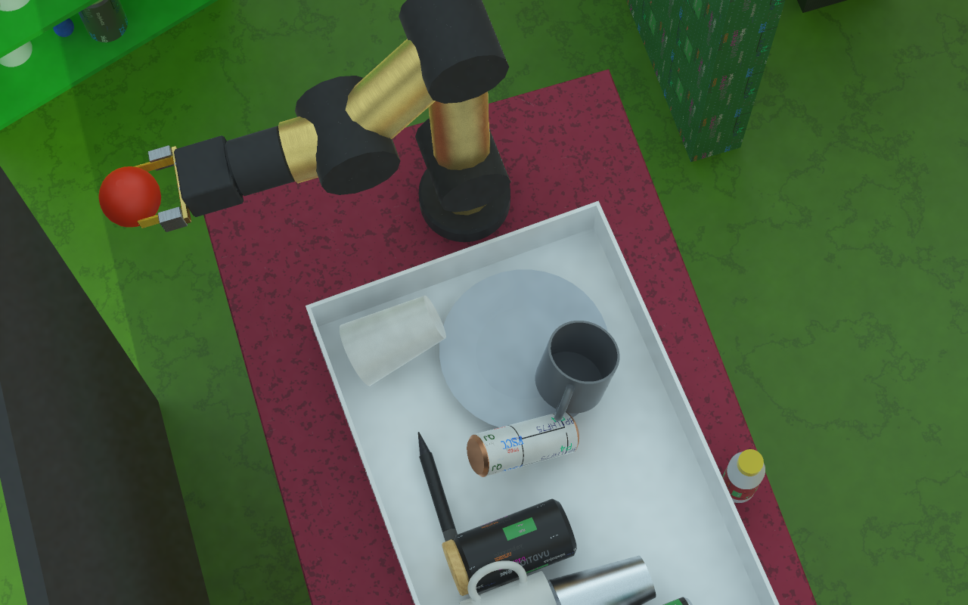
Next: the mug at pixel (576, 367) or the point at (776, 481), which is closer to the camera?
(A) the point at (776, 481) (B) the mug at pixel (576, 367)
(B) the mug at pixel (576, 367)
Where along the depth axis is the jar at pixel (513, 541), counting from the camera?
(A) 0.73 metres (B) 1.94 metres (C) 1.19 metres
(B) 1.94 metres
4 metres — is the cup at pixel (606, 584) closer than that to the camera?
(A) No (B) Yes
(B) Yes
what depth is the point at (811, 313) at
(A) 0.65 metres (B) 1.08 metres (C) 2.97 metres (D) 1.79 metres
(C) 2.97 metres
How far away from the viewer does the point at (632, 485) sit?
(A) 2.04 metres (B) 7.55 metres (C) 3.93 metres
(A) 2.04 metres
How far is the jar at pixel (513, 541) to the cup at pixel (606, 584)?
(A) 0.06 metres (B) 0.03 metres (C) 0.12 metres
(C) 0.12 metres
